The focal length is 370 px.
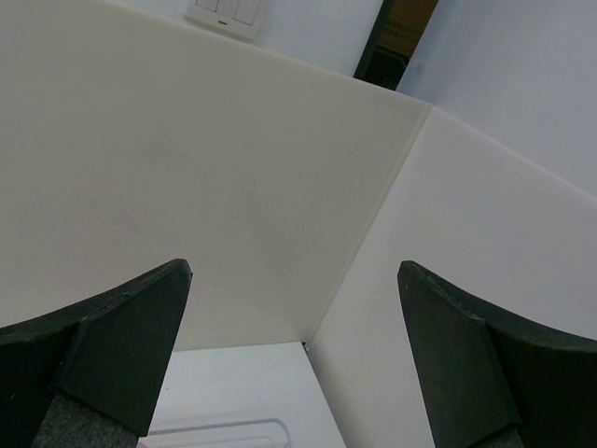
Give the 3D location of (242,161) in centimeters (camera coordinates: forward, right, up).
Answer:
(50.1, -8.9, 8.2)

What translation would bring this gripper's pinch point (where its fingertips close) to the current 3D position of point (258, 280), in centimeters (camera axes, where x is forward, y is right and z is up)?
(50.3, -7.9, -8.6)

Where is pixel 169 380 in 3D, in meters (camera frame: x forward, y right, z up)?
(0.628, -0.238, -0.275)

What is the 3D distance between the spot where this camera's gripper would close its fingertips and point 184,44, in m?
0.35

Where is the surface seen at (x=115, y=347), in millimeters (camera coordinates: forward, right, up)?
(97, -51, -34)

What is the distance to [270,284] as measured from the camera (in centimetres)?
66.7

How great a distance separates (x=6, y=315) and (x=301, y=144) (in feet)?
1.57

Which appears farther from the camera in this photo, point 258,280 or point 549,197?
point 258,280

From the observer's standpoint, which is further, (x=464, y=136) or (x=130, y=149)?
(x=464, y=136)

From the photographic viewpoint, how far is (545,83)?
42.7 centimetres

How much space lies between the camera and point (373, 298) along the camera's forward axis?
65.7 centimetres

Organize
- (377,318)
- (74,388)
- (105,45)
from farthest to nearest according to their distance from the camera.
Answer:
(377,318)
(105,45)
(74,388)

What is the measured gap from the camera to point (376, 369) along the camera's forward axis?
0.63 meters

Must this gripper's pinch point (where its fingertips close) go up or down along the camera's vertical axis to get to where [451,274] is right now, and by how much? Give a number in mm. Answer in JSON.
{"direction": "down", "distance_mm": 58}

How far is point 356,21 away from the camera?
0.49 meters

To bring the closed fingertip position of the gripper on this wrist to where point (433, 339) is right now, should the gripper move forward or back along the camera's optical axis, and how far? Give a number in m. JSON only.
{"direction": "back", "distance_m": 0.043}

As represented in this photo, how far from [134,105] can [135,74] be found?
0.03 meters

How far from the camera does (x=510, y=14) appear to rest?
47.0 centimetres

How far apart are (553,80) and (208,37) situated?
0.40 meters

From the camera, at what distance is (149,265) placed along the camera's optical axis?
54.8cm

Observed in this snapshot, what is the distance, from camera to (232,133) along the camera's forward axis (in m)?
0.47

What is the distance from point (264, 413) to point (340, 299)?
252 mm

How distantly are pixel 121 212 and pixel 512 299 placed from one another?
19.92 inches

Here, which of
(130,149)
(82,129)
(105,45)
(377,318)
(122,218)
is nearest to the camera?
(105,45)

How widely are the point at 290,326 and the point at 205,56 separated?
54.0cm

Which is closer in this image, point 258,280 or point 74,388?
point 74,388

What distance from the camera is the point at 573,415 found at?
2.10 inches
